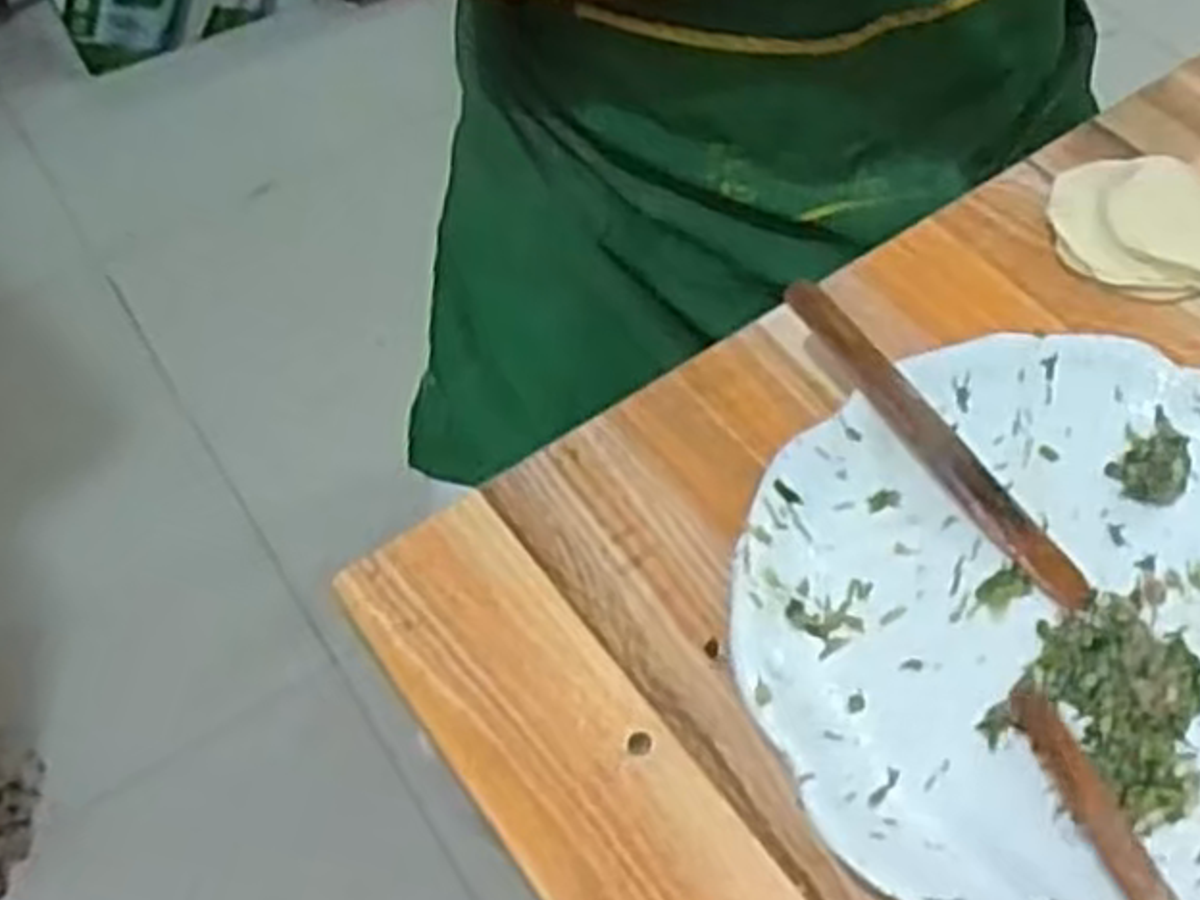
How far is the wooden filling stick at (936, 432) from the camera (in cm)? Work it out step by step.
Edge pixels: (791, 285), (1082, 608)
Physical span ≈ 14.9 cm
Span in the image = sqrt((1082 - 791)^2 + (608 - 285)^2) = 435 px
Focal length ≈ 1350 px
Distance from the camera = focal length * physical span / span in the image = 1350 * 14.9 / 435 = 46.2 cm
